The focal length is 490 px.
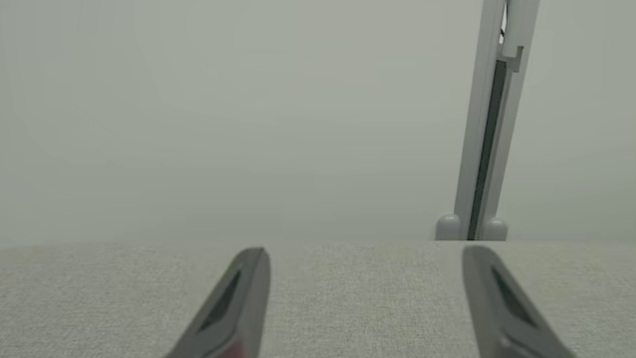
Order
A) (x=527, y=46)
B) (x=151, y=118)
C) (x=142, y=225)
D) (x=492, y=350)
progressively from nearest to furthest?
(x=492, y=350)
(x=527, y=46)
(x=151, y=118)
(x=142, y=225)

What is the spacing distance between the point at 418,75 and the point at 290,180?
0.816 ft

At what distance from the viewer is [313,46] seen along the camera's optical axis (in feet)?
2.262

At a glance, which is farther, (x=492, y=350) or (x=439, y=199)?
(x=439, y=199)

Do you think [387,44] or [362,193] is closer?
[387,44]

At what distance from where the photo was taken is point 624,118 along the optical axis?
0.684 meters

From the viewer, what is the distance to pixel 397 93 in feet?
2.320

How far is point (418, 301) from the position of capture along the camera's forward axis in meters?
0.349

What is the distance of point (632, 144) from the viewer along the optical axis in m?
0.698

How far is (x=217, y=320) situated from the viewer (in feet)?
0.277

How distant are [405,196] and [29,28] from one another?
1.860 feet

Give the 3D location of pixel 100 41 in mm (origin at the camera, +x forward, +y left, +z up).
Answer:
(701, 286, 181)

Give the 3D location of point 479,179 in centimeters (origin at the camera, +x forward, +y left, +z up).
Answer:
(76.4, -26.0, 0.1)

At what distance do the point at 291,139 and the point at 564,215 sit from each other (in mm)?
457

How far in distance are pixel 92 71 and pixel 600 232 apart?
0.808 meters

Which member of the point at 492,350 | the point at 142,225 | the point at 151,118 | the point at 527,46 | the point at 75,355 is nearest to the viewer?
the point at 492,350

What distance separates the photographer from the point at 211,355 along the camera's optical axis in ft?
0.241

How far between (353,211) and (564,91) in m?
0.363

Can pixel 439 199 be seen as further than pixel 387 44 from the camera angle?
Yes

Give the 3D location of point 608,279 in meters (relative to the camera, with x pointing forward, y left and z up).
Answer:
(0.370, -0.240, -0.082)

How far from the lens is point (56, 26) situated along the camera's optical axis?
696 millimetres

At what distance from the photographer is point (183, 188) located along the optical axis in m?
0.781

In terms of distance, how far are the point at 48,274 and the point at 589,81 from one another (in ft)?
2.278
